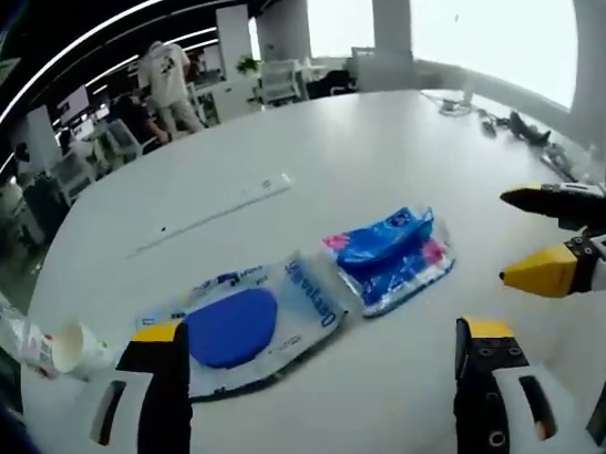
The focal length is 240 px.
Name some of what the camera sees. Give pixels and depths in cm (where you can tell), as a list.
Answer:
- long white strip [214, 212]: 37.2 cm
- white table [303, 152]: 49.5 cm
- white paper cup [76, 346]

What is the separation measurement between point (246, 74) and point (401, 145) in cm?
325.6

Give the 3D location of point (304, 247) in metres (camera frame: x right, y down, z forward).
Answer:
(0.001, 0.025, 0.290)

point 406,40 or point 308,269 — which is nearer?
point 308,269

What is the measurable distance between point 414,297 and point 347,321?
75 mm

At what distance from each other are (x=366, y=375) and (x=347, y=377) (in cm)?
1.6

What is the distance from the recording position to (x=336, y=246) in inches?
10.43

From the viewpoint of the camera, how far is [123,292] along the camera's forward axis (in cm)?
26.2

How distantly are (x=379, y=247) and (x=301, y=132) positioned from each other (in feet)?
1.514

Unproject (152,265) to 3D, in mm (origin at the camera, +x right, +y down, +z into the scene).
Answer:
(-227, 57, 298)

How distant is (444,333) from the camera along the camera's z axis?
17.9 cm

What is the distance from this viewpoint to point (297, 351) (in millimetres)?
179

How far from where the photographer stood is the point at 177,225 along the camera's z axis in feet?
1.182

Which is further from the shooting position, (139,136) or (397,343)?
(139,136)

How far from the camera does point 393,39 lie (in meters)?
1.880

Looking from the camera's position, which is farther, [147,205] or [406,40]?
[406,40]

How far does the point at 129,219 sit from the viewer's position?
0.403 meters

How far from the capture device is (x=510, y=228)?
0.836ft
